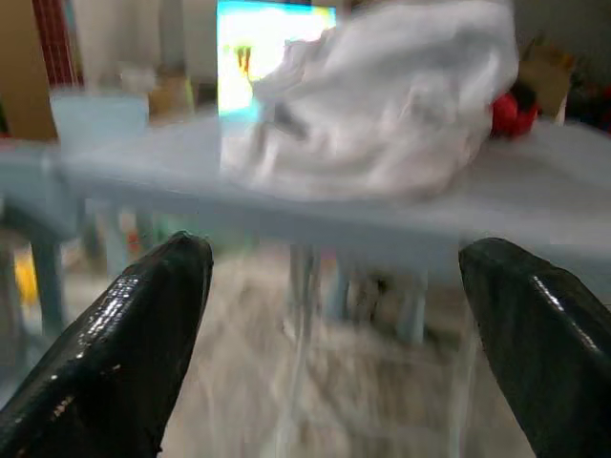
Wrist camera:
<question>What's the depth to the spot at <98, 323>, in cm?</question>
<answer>That's 6.2cm.</answer>
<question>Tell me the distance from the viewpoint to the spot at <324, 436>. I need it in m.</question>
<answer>Approximately 1.068m.</answer>
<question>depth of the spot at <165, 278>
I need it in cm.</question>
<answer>About 7.3cm from the camera.</answer>
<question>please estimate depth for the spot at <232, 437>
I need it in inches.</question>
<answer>Close to 40.3in.</answer>
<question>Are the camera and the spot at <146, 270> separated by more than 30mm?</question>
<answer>yes</answer>
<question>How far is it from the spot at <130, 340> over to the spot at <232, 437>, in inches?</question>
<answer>approx 44.1in</answer>
